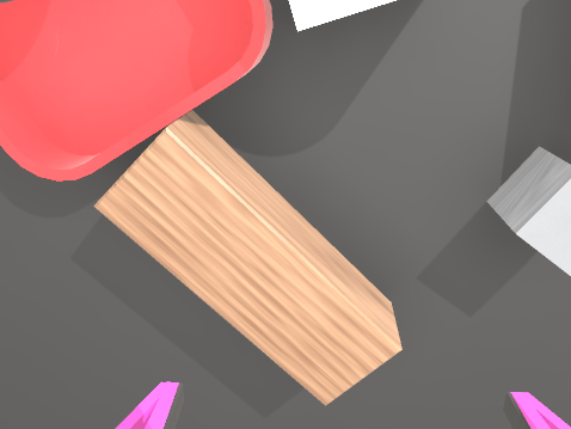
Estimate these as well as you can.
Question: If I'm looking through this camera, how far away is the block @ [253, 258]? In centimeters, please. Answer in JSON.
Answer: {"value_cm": 21.7}

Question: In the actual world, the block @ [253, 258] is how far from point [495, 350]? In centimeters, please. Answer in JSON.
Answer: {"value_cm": 15.4}

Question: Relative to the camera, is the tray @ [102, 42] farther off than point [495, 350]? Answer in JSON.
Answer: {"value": false}

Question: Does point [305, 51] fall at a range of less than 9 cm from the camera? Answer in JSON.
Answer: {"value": false}

